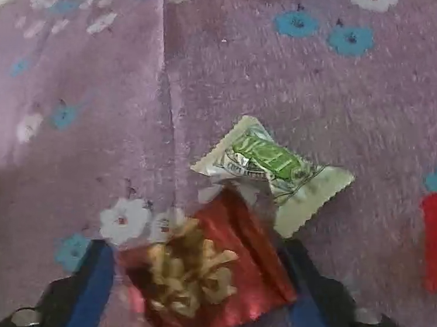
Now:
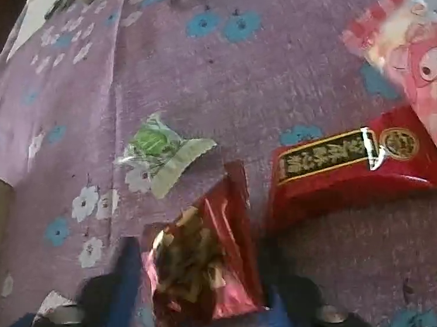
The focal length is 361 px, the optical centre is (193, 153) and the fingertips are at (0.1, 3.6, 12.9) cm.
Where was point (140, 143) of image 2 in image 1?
[261, 158]
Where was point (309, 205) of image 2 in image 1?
out of view
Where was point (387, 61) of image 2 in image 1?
out of view
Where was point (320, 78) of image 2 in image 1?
out of view
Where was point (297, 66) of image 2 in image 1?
[429, 103]
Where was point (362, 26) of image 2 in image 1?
out of view
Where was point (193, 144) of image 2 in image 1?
[328, 174]
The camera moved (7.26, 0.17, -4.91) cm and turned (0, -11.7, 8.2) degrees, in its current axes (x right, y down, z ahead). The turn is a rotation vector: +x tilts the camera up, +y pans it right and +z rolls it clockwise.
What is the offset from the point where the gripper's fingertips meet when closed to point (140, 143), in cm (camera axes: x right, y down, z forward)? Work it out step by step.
Same point in image 1: (261, 158)
Lens distortion: small
Without the rotation = (261, 158) rotated by (0, 11.7, -8.2) degrees = (341, 142)
Disparity in x = 341 - 140 = 201 px
Pixels from centre = 341 - 193 = 148 px
Depth = (focal length · move right - pixels from centre · move ahead) / disparity = (361 · 7.26 - 148 · (-4.91)) / 201 = (2620.86 - (-726.68)) / 201 = 3347.54 / 201 = 16.7 cm
Right of the camera = (x - centre x) · depth / focal length = (140 - 193) · 16.7 / 361 = -2.5 cm
Down from the camera = (y - centre y) · depth / focal length = (143 - 153) · 16.7 / 361 = -0.5 cm
Offset = (right, down, depth) - fingertips = (-2.5, -0.5, 16.7) - (0.1, 3.6, 12.9) = (-2.6, -4.1, 3.8) cm
If I closed now, would that point be between the fingertips? no
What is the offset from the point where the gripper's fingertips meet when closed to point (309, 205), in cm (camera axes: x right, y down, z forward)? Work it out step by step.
Same point in image 1: out of view, so can't triangulate
Estimated depth ≈ 11.3 cm
Right of the camera ≈ 3.8 cm
Down from the camera ≈ 1.7 cm
Offset = (right, down, depth) - fingertips = (3.8, 1.7, 11.3) - (0.1, 3.6, 12.9) = (3.7, -1.9, -1.6) cm
If I closed now, would that point be between the fingertips? no
